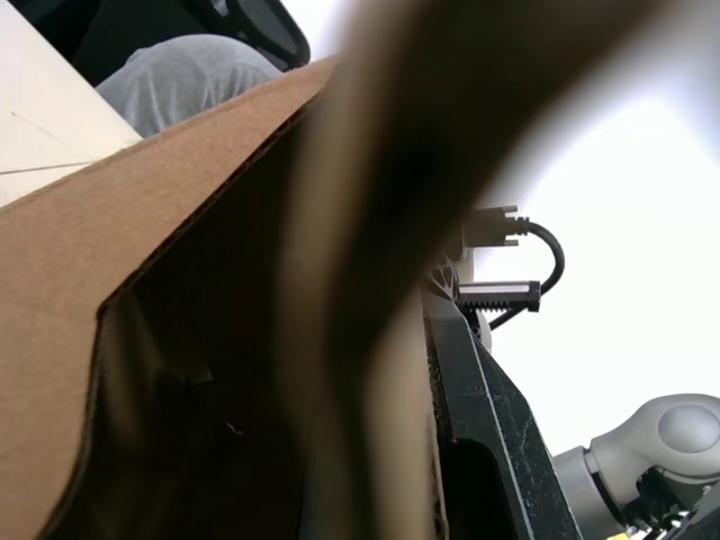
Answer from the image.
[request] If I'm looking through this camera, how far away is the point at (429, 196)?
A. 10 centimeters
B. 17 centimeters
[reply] A
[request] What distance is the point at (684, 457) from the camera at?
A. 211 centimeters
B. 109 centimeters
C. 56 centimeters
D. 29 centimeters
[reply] D
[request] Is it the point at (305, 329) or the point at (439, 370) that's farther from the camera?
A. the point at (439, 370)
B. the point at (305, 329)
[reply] B
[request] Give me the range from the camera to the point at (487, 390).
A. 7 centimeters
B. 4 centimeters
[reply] A
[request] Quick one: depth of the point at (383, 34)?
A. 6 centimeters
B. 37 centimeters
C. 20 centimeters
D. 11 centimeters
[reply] A
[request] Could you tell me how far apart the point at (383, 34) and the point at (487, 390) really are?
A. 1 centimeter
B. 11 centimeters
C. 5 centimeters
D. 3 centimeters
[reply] C
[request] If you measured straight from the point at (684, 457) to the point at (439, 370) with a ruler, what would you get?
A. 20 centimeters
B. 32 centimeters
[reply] B
